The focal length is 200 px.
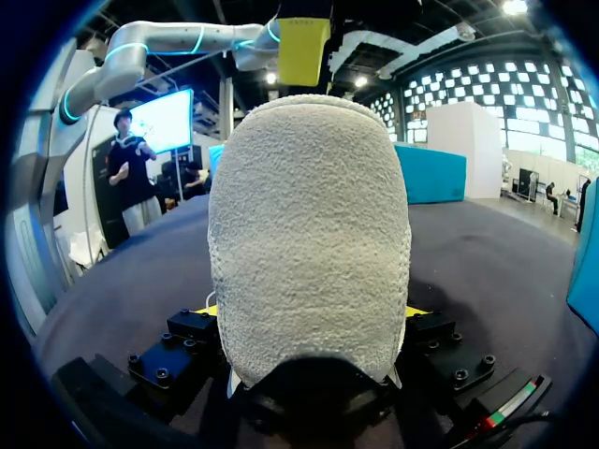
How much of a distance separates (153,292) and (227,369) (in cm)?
15.5

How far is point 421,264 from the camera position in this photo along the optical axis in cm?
19.1

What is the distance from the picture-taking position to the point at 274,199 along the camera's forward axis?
5.0 centimetres

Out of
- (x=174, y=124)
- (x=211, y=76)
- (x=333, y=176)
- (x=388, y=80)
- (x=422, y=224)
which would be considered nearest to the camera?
(x=333, y=176)

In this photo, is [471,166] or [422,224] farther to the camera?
[471,166]

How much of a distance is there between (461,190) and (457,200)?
0.123ft

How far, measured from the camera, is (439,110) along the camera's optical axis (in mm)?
3692

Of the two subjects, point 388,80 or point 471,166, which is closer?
point 471,166

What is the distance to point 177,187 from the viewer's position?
2.69 metres

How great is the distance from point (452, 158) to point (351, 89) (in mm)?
7021

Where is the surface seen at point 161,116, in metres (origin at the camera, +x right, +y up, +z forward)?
(-1.548, 1.163, 1.317)

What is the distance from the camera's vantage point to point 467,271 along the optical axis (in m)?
0.16

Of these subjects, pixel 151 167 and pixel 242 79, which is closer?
pixel 151 167

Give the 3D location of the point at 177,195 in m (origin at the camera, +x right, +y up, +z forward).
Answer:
(-2.263, 0.567, 2.710)

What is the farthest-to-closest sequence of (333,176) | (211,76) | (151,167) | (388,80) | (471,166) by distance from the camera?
(388,80), (211,76), (471,166), (151,167), (333,176)

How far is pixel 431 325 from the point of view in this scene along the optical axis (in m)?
0.06

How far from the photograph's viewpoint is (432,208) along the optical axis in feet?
1.30

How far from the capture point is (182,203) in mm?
681

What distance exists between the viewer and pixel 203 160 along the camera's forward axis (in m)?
4.32

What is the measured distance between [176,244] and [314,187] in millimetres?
326

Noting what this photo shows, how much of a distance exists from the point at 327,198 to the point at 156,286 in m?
0.23

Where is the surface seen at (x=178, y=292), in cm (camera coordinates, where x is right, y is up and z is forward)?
(-13.7, -6.4, 16.0)

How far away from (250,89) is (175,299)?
7052 mm
